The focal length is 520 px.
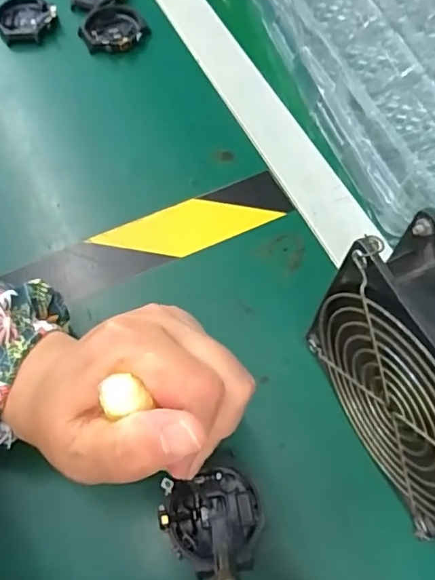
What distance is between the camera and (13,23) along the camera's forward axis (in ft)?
1.431

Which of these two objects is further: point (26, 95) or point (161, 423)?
point (26, 95)

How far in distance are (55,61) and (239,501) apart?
369mm

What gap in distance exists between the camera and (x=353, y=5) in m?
0.420

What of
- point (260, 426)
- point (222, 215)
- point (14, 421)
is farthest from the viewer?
point (222, 215)

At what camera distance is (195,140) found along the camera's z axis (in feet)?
1.257

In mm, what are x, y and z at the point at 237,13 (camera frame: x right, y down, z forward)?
(23, -305, 552)

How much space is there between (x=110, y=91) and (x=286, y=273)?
0.213m

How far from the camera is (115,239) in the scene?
1.136 feet

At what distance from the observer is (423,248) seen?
0.223m

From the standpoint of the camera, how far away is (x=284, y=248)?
0.344 meters

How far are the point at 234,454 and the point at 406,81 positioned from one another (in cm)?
29.9

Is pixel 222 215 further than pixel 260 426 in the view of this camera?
Yes

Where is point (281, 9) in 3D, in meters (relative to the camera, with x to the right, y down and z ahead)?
(0.055, -0.243, 0.435)

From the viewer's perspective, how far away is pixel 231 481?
280mm

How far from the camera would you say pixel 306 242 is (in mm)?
348

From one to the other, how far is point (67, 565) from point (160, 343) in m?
0.152

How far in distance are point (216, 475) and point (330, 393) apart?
80 mm

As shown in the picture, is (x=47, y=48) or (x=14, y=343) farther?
(x=47, y=48)

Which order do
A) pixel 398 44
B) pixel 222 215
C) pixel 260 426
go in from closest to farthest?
1. pixel 260 426
2. pixel 222 215
3. pixel 398 44

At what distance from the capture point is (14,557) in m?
0.268

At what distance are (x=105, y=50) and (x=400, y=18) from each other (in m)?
0.246

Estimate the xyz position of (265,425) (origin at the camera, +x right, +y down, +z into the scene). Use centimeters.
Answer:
(2.7, 7.5, 29.6)
